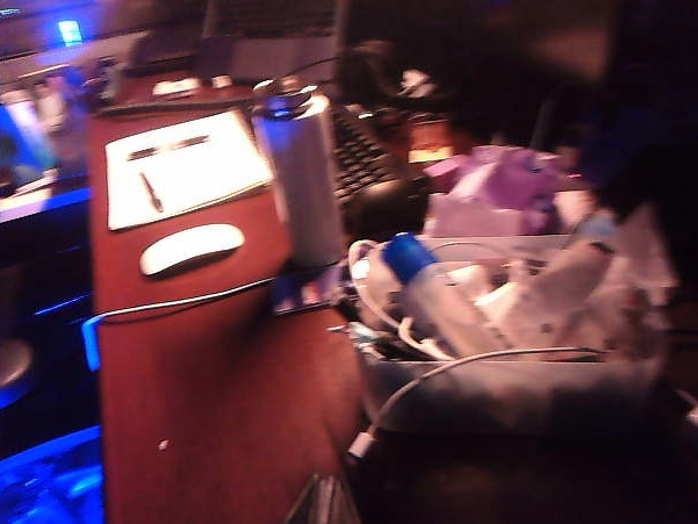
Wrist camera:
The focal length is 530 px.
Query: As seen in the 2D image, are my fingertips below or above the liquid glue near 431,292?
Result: Below
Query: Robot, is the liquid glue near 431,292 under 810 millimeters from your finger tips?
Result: Yes
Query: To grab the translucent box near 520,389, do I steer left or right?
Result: Right
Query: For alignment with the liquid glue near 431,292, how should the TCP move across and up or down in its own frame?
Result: 47 millimeters to the right and 147 millimeters down
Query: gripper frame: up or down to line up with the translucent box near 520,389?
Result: Down
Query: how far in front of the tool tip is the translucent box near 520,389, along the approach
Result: 220 millimeters
